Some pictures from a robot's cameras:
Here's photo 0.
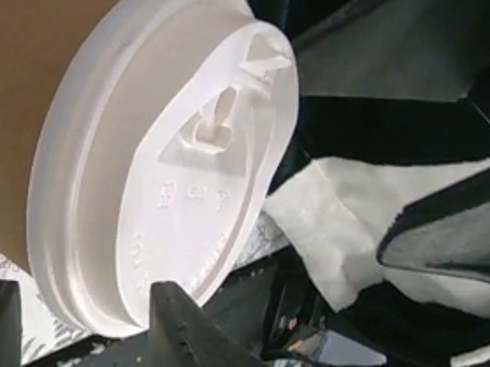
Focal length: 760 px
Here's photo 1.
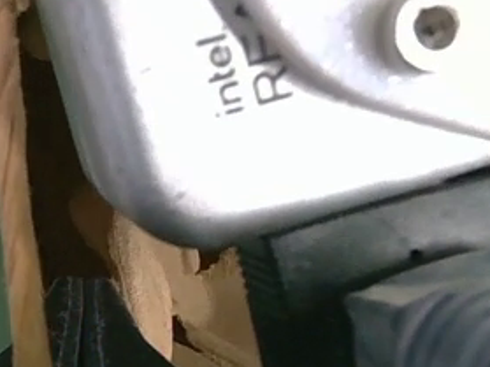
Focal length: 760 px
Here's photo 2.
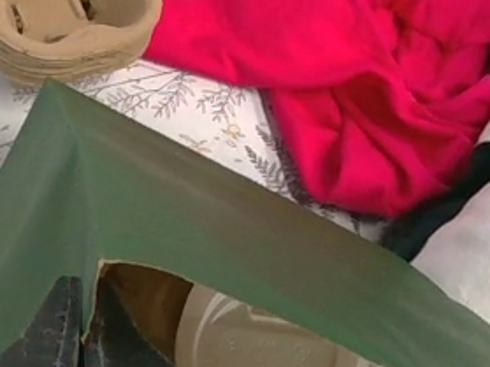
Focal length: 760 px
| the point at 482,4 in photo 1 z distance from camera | 2.3 in |
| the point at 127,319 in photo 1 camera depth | 4.6 in |
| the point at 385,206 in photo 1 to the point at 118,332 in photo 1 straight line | 2.1 in |
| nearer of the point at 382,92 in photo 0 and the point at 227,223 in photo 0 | the point at 227,223 in photo 0 |
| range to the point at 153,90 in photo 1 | 2.1 in |
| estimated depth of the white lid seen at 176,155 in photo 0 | 6.6 in |
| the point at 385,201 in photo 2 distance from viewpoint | 18.8 in |
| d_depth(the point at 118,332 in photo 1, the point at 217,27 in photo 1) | 2.1 in |
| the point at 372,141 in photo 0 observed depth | 14.9 in |
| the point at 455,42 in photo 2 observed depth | 21.4 in |
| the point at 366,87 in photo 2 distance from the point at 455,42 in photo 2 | 3.2 in |
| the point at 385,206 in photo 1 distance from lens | 2.6 in |
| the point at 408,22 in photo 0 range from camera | 9.1 in |
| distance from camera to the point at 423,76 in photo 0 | 9.9 in |
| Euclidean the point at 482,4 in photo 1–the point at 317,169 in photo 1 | 0.6 in |
